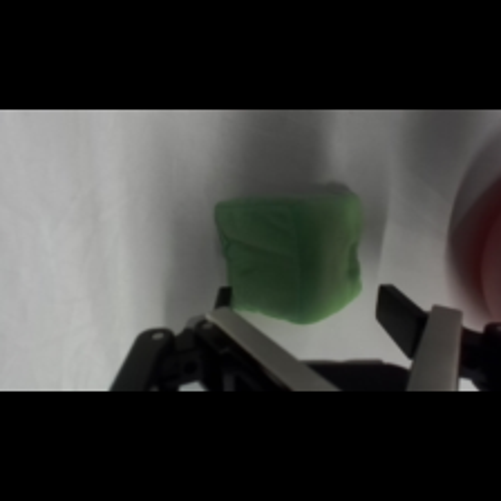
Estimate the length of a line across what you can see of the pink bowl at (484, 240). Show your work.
True span ≈ 11.8 cm
Edge pixels: (474, 159), (474, 312)
Apparent span = 312 - 159 = 153 px
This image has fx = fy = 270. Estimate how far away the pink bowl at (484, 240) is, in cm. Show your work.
Distance = focal length · true span / apparent span = 270 · 11.8 / 153 = 20.8 cm
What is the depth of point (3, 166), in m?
0.177
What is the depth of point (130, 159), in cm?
17.9
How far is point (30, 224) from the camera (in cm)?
18.7
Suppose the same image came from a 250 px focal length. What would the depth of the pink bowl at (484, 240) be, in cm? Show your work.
Distance = focal length · true span / apparent span = 250 · 11.8 / 153 = 19.3 cm
